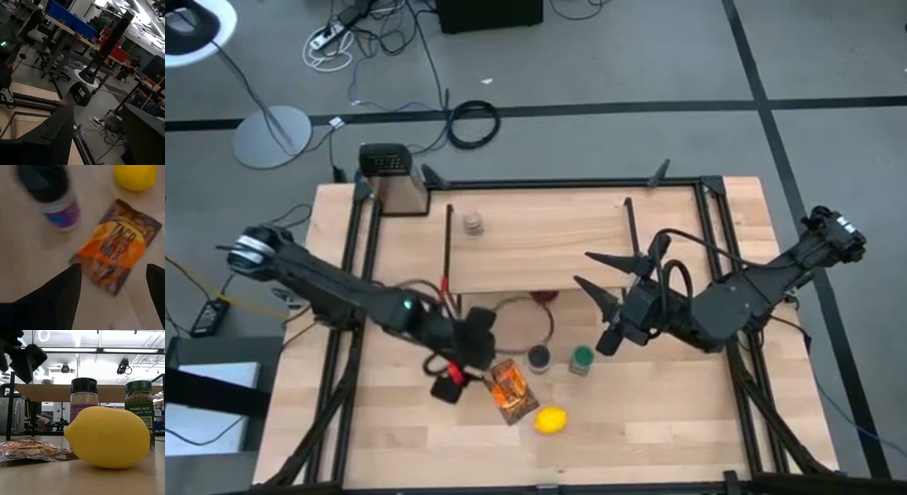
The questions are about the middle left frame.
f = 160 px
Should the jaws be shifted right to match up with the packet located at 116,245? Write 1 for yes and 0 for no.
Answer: 1
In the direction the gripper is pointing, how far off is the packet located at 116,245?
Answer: approximately 5.1 inches
